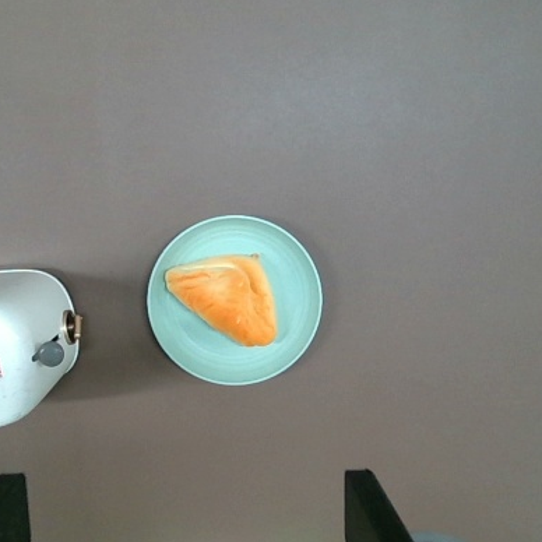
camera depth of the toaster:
492mm
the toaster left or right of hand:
left
